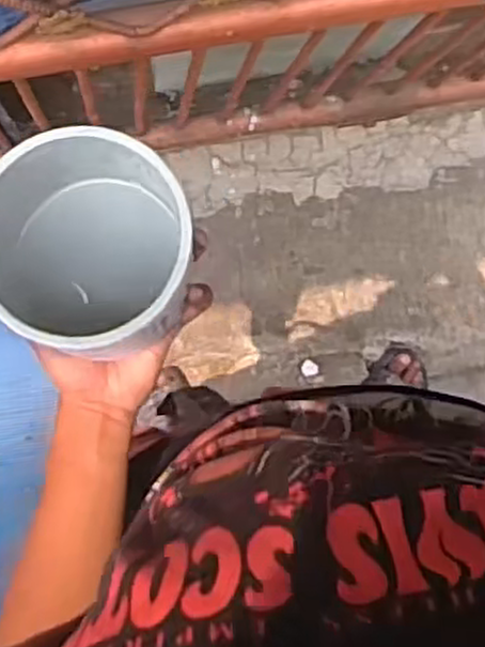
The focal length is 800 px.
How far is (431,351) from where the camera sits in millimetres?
1521

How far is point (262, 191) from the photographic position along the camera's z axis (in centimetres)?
134.0

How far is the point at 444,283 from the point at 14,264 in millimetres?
1067

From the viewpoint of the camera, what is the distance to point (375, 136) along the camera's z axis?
1.33 meters

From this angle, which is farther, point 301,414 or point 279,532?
point 301,414

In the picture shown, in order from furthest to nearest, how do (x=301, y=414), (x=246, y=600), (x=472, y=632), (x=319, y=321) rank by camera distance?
1. (x=319, y=321)
2. (x=301, y=414)
3. (x=246, y=600)
4. (x=472, y=632)

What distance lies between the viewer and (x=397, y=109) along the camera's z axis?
1226mm

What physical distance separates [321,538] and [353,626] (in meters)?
0.05

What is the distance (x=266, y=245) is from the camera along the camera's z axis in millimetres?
1371

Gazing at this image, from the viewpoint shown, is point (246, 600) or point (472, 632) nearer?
point (472, 632)

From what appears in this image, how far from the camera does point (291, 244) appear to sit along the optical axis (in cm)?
138.6

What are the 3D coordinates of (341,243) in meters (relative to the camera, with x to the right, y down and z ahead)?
(0.164, -0.144, 1.411)

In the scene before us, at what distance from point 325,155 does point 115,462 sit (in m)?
0.88

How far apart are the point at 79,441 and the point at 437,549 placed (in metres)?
0.31

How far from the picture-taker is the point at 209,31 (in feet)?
2.27

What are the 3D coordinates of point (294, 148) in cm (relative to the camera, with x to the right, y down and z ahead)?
(8.3, -29.2, 131.9)

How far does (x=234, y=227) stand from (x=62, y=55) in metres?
0.69

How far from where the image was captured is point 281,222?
1.36 m

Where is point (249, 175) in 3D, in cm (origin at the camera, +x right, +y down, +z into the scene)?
(1.0, -24.8, 132.6)

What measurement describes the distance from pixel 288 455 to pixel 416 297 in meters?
1.09

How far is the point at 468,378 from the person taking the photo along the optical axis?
1592 mm

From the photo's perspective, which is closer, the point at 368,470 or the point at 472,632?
the point at 472,632

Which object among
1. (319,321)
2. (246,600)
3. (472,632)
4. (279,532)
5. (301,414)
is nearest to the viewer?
(472,632)
